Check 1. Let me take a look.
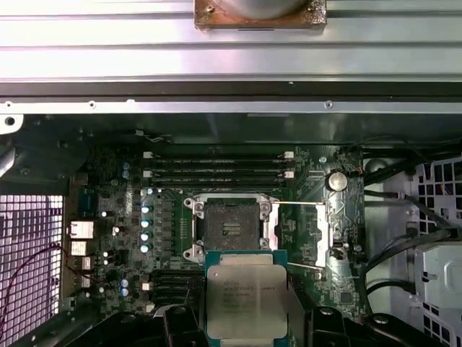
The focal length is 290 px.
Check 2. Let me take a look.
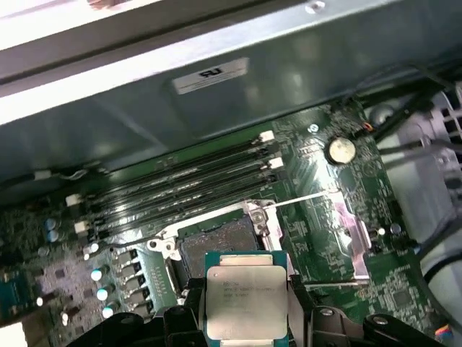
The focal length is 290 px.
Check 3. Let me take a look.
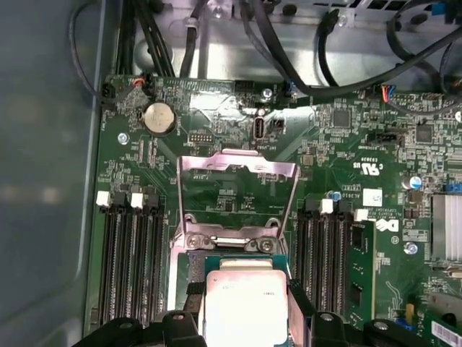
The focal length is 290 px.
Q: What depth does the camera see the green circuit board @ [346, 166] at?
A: 19.3 cm.
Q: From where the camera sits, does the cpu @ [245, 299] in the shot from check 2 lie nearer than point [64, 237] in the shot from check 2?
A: Yes.
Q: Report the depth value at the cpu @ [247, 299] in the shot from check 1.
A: 15.0 cm.
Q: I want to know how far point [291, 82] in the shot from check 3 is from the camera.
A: 17.0 cm.
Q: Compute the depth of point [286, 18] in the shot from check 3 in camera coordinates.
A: 21.4 cm.
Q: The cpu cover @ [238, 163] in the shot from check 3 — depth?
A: 19.0 cm.
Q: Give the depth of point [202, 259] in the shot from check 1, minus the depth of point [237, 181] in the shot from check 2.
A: 8.1 cm.
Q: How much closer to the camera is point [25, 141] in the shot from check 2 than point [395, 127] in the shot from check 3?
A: 7.6 cm.
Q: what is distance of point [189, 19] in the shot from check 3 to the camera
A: 20.9 cm.
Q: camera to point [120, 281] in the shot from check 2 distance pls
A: 21.6 cm.
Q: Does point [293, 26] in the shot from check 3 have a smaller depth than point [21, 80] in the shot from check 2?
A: No.
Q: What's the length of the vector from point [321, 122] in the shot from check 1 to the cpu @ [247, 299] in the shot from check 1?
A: 14.6 cm.
